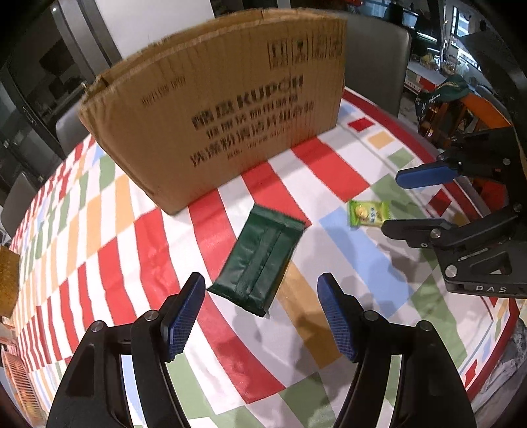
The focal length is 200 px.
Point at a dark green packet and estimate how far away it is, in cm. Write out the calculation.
Location: (251, 275)
Edge pixels: (235, 304), (282, 213)
Apparent span = √((282 − 235)² + (304 − 213)²) = 102 px
True span ≈ 8.6 cm
Depth = focal length × true span ÷ apparent span = 200 × 8.6 ÷ 102 = 16.9 cm
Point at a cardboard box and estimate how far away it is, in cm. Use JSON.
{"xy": [209, 101], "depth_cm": 12.1}
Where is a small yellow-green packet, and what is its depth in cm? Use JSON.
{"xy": [366, 213], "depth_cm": 15.6}
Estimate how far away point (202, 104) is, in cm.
12.0
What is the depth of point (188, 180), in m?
0.174
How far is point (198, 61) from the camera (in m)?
0.091
